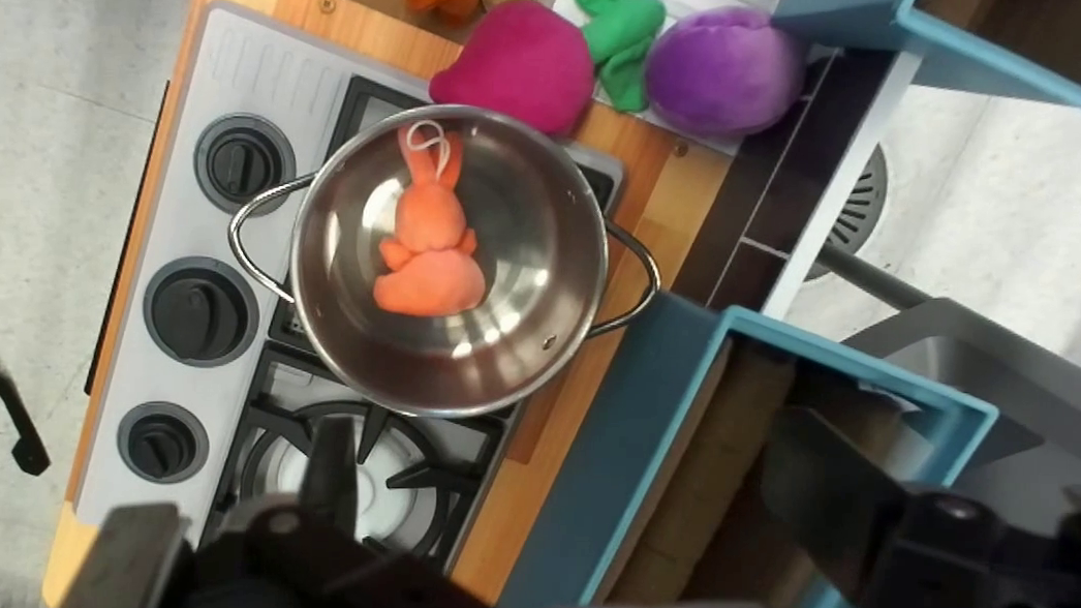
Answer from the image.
Scanning sideways across the image, starting from which edge, left or right, would the handle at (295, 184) turn up later? Answer in JSON. Answer: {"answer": "right"}
Ignoring the half of the frame that the handle is in, which half remains to look at, left or right? Answer in JSON. Answer: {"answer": "right"}
